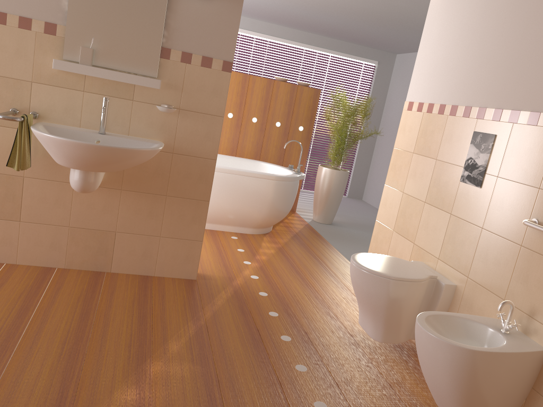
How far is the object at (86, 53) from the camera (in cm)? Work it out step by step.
Endpoints: (92, 38), (89, 66)
Real span ≈ 15.1 cm
Span in the image = √((92 − 89)² + (66 − 38)²) = 28 px
Focal length ≈ 470 px
Distance from the camera = focal length × real span / span in the image = 470 × 15.1 / 28 = 253.5 cm
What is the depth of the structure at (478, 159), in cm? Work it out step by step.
Endpoints: (485, 132), (470, 184)
Real span ≈ 28.4 cm
Span in the image = √((485 − 470)² + (184 − 132)²) = 54 px
Distance from the camera = focal length × real span / span in the image = 470 × 28.4 / 54 = 247.2 cm
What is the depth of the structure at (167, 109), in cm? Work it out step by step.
Endpoints: (156, 107), (176, 109)
Real span ≈ 11.5 cm
Span in the image = √((176 − 156)² + (109 − 107)²) = 20 px
Distance from the camera = focal length × real span / span in the image = 470 × 11.5 / 20 = 270.2 cm
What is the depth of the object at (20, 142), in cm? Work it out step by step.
Endpoints: (32, 114), (15, 170)
Real span ≈ 30.6 cm
Span in the image = √((32 − 15)² + (170 − 114)²) = 59 px
Distance from the camera = focal length × real span / span in the image = 470 × 30.6 / 59 = 243.8 cm
